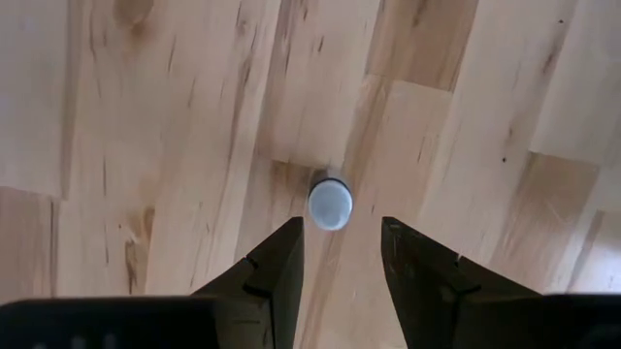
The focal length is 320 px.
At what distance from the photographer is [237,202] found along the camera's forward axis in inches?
6.27

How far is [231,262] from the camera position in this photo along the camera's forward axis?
0.542ft

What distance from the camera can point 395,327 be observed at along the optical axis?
0.563 feet

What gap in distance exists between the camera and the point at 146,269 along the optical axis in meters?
0.17

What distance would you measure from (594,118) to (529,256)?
0.248 ft

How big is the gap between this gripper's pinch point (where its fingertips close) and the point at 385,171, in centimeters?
5.8

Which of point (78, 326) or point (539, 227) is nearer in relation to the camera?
point (78, 326)

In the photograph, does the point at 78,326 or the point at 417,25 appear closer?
the point at 78,326

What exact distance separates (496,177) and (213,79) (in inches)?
5.80

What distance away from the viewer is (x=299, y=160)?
15.6cm

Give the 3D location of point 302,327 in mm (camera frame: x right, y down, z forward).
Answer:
(-7, 83, 171)

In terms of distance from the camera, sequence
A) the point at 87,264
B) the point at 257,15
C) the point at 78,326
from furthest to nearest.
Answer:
the point at 87,264 > the point at 257,15 > the point at 78,326

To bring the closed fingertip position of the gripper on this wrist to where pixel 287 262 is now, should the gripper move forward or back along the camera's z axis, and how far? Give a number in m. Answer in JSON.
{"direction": "back", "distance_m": 0.036}

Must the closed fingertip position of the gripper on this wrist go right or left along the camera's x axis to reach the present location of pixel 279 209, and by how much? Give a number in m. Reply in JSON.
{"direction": "left", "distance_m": 0.028}

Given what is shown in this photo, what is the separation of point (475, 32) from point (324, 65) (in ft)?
0.24

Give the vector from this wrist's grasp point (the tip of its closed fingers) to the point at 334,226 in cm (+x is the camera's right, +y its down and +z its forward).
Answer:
(-0.3, 0.2, 1.6)

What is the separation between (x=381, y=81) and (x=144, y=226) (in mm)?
140

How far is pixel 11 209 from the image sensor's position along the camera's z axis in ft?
0.52

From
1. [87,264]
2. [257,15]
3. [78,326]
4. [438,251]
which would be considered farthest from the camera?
[87,264]

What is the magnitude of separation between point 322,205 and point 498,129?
9.8 centimetres

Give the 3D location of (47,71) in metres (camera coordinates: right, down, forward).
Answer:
(-0.127, -0.050, 0.148)

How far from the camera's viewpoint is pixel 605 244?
0.537 ft

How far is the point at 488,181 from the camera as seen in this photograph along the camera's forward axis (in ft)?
0.52

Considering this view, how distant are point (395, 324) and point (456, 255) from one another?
0.12 m

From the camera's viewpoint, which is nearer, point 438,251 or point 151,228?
point 438,251

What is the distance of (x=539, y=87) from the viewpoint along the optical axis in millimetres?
150

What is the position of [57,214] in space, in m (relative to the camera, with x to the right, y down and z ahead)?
(-0.132, 0.020, 0.160)
